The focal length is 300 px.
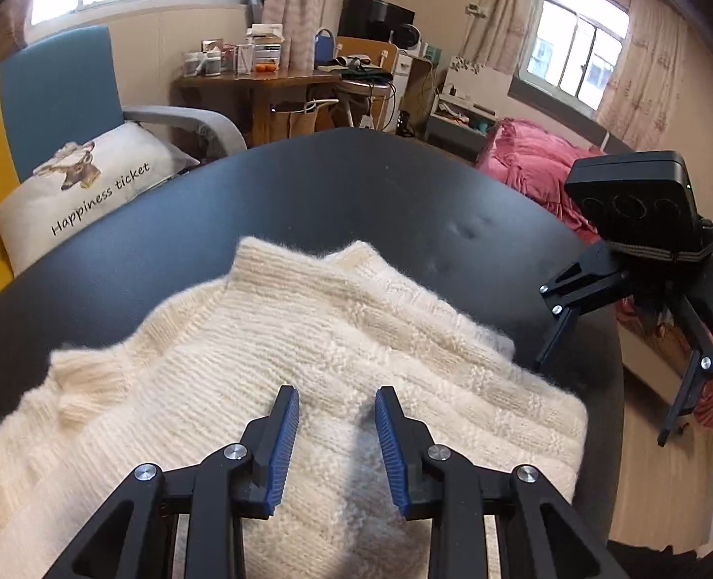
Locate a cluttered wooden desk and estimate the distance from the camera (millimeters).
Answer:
(254, 83), 803 millimeters

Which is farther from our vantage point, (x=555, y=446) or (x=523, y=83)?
(x=523, y=83)

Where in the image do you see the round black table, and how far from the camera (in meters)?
(343, 191), 0.323 meters

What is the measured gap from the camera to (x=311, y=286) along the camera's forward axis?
16.7 cm

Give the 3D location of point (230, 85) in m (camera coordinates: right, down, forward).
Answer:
(-0.419, -0.726, 0.818)

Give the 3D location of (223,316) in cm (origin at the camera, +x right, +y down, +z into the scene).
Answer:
(-7.3, 1.4, 15.6)

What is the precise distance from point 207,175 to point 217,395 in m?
0.292

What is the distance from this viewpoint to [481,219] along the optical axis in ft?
1.148

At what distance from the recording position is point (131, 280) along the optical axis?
0.187 m

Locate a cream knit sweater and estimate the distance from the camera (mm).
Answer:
[323,344], 144 mm

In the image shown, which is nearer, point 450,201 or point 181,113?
point 450,201

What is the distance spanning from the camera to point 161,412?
107 millimetres

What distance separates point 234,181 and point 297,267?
20.4 centimetres

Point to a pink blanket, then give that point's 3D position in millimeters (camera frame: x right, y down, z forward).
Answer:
[535, 167], at (526, -364, 723)

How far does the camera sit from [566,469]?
0.113 metres

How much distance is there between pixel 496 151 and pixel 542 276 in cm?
87.7

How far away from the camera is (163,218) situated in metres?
0.245

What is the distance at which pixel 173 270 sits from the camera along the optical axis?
0.202 m

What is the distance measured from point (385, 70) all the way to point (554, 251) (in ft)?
5.511

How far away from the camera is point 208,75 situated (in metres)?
0.872

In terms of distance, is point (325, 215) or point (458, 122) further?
point (458, 122)
